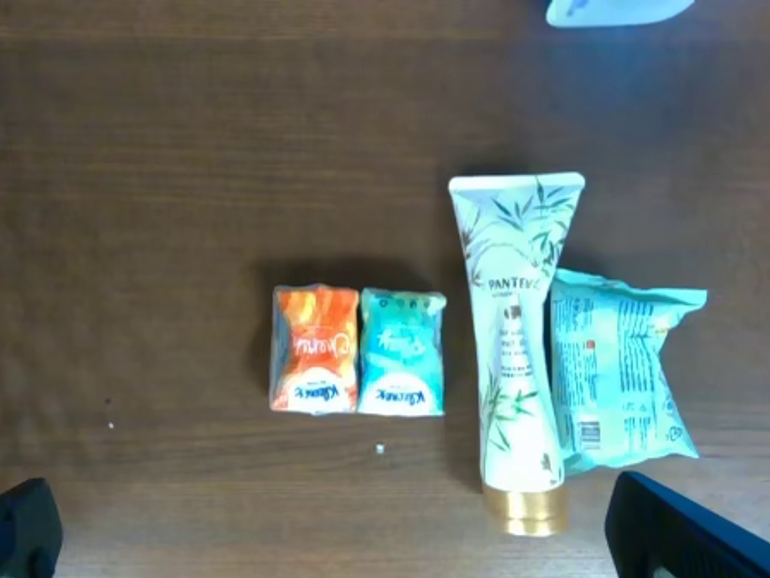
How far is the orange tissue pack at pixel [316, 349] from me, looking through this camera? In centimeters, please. 32.7 cm
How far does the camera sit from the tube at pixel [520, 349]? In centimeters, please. 31.0 cm
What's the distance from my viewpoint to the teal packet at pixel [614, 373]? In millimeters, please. 330 mm
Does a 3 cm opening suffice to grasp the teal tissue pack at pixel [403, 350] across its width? no
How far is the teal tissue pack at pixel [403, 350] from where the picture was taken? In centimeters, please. 32.5 cm
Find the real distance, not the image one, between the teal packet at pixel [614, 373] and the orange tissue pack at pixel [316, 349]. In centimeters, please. 17.8 cm
